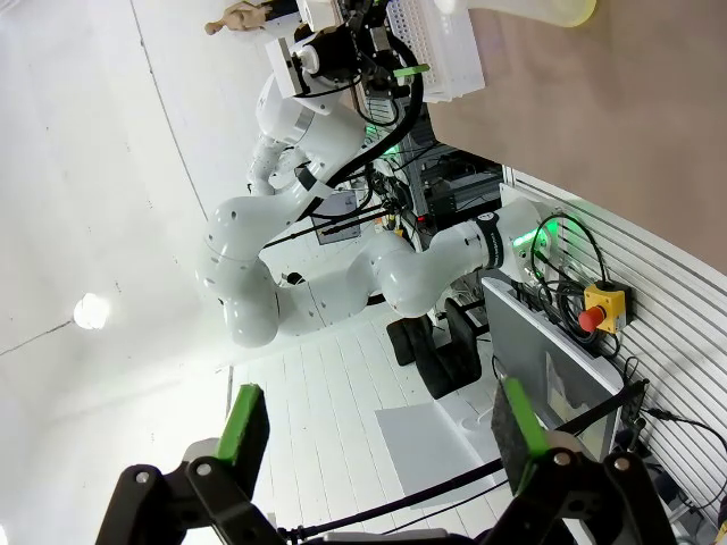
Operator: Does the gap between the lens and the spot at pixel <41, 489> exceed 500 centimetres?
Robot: No.
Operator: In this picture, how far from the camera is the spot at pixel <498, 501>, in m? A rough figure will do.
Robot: Somewhere near 1.73 metres.
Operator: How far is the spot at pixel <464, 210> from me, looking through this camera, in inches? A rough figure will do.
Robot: Roughly 88 inches from the viewpoint.
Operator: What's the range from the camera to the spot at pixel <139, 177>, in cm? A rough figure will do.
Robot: It's about 419 centimetres away.
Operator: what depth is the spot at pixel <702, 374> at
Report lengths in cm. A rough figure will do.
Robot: Its depth is about 48 centimetres.
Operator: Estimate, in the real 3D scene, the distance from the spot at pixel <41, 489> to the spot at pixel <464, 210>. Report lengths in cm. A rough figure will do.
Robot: Roughly 425 centimetres.
